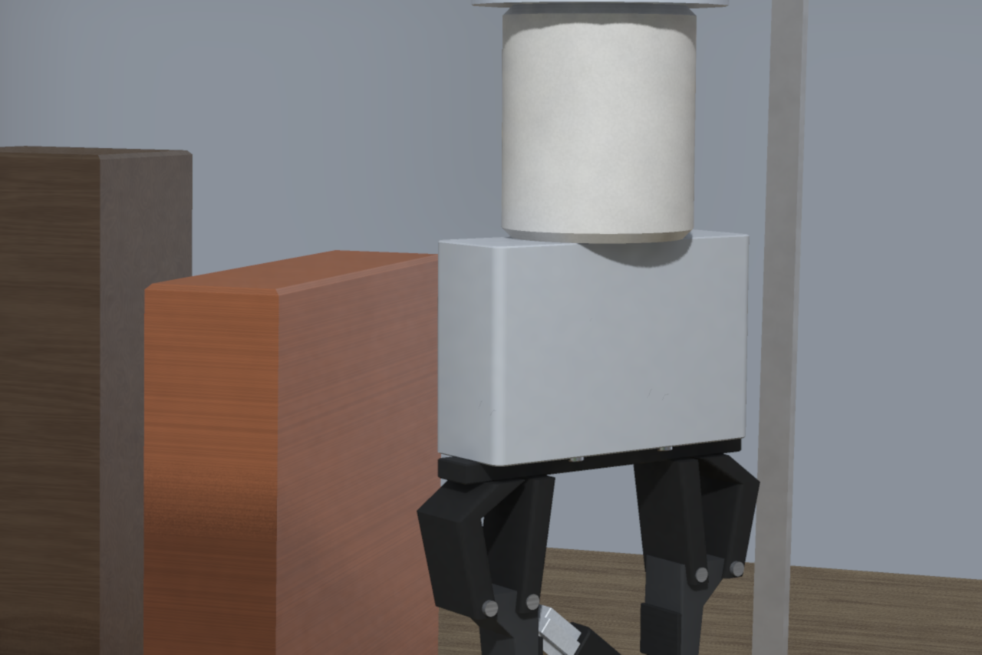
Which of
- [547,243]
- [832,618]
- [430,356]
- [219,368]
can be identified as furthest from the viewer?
[832,618]

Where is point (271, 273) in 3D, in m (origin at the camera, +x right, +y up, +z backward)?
(-0.159, 0.039, -1.686)

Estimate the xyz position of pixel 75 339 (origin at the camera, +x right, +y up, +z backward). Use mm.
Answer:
(-367, -10, -2044)

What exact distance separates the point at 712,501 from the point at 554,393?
0.088m

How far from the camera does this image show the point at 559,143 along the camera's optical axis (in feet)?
2.176

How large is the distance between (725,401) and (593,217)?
0.267 feet

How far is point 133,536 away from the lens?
2.126 m

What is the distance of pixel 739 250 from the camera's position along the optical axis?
705 mm

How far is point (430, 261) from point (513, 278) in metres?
1.225

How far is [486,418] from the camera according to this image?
0.660 m

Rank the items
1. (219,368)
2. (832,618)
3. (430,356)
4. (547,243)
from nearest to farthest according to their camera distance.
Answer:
1. (547,243)
2. (219,368)
3. (430,356)
4. (832,618)

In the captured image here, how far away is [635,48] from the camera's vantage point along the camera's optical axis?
659mm

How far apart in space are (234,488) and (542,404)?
935 mm

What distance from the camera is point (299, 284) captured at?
1602 millimetres

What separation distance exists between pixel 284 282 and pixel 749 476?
0.919m

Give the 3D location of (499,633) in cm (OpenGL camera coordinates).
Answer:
(0.3, -9.0, -68.2)

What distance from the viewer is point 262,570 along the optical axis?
62.07 inches

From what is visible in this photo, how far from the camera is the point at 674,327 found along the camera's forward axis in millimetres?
692

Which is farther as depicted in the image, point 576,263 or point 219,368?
point 219,368

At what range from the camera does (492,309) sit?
0.655 m

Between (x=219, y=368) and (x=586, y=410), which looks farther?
(x=219, y=368)

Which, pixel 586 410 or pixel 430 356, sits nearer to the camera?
pixel 586 410
